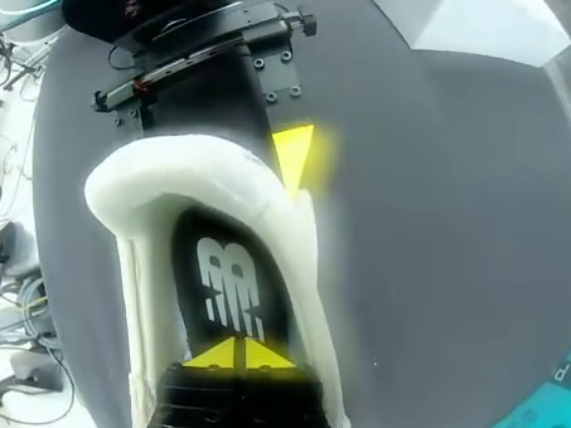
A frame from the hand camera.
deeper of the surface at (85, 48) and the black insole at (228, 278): surface at (85, 48)
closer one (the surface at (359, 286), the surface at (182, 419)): surface at (182, 419)
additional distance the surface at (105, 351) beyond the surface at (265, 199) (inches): 3.1
